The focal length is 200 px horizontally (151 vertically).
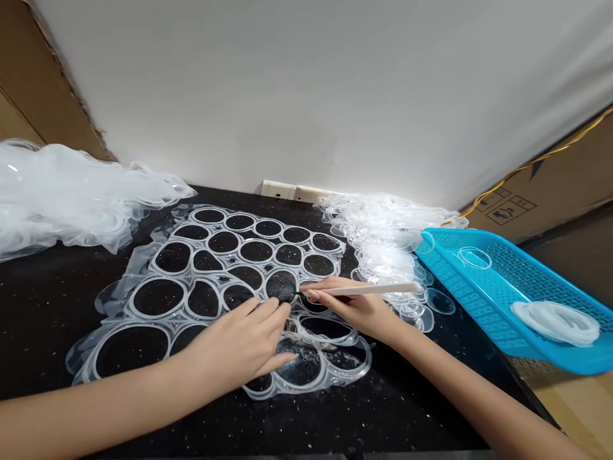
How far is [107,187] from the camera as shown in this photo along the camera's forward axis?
0.961ft

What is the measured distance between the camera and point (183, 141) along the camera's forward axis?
15.67 inches

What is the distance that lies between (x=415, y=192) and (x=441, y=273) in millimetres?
267

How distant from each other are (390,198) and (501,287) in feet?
1.02

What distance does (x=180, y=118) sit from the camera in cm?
37.5

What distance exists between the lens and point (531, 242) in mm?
423

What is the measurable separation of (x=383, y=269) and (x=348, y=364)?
192 mm

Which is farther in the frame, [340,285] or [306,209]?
[306,209]

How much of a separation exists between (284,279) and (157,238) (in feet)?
0.73

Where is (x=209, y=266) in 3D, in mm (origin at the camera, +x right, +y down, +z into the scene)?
(-149, 73, 294)

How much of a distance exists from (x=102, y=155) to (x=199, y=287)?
0.42 meters

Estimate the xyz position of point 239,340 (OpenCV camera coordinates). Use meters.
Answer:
(-0.060, 0.130, 0.173)

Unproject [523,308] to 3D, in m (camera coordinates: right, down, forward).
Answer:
(0.355, 0.170, 0.352)

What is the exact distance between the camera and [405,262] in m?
0.38

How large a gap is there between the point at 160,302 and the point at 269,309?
0.14 meters

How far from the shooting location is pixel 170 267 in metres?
0.27

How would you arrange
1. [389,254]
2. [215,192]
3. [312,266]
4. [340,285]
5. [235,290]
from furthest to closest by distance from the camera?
1. [215,192]
2. [389,254]
3. [312,266]
4. [235,290]
5. [340,285]

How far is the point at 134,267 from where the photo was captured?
0.26m

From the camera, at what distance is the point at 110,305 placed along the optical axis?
216 millimetres

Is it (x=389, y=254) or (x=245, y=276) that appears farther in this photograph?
(x=389, y=254)

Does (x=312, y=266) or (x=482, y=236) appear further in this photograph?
(x=482, y=236)

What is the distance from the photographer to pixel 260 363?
6.88 inches

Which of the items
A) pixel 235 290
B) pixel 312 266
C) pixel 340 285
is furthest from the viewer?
pixel 312 266
